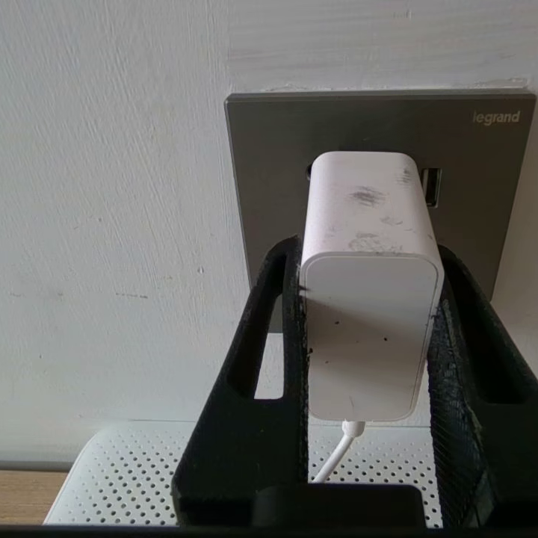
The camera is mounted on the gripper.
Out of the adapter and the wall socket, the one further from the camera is the wall socket.
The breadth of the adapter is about 30 mm.
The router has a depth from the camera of 204 mm.
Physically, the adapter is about 72 mm in length.
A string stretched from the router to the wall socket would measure 158 mm.
